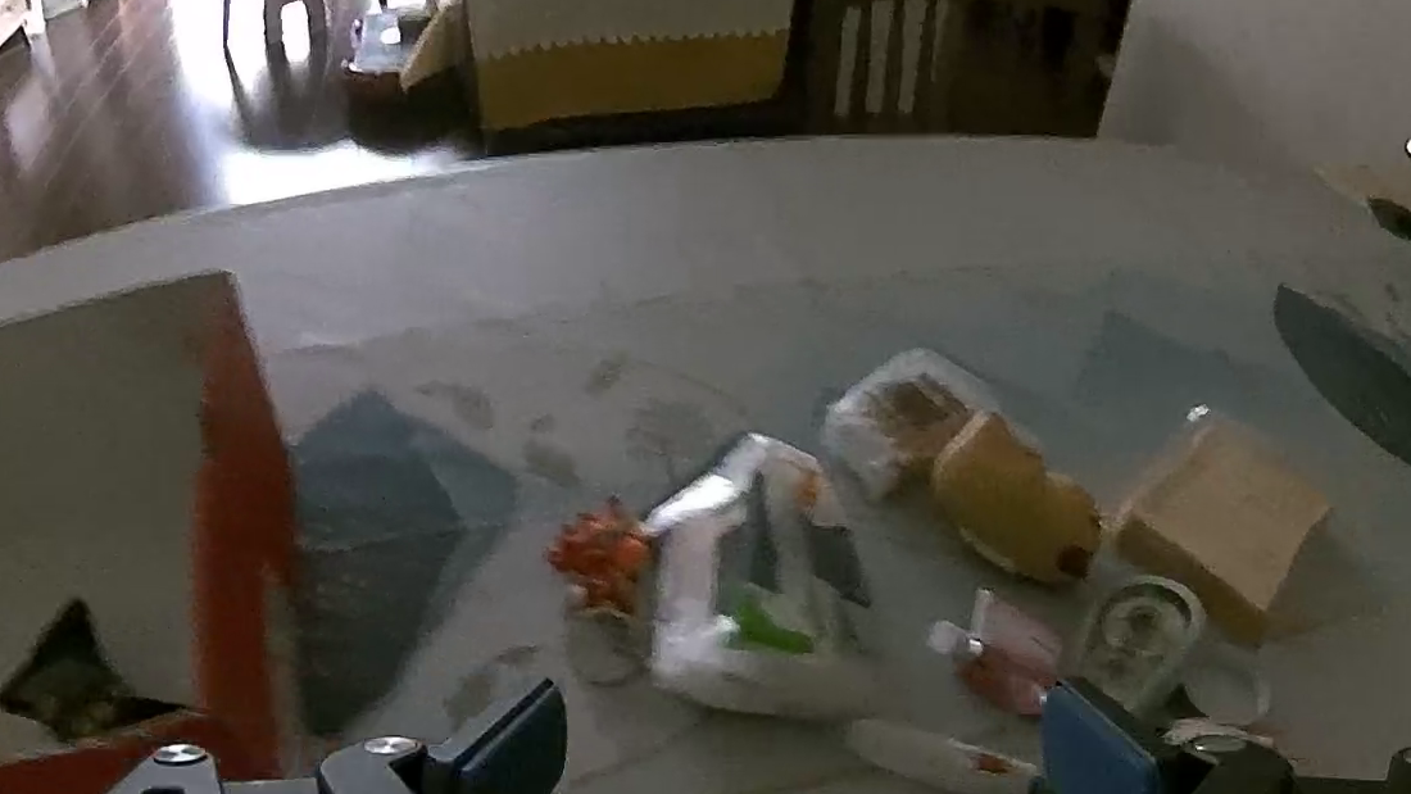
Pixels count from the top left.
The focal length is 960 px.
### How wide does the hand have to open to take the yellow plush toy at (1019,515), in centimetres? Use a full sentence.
Width-wise, the yellow plush toy at (1019,515) comes in at 4.3cm.

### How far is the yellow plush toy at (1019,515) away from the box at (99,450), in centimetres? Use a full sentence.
The vector from the yellow plush toy at (1019,515) to the box at (99,450) has a length of 39.1cm.

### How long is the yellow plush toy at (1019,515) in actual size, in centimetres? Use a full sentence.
In the real world, the longest dimension of the yellow plush toy at (1019,515) is about 7.6cm.

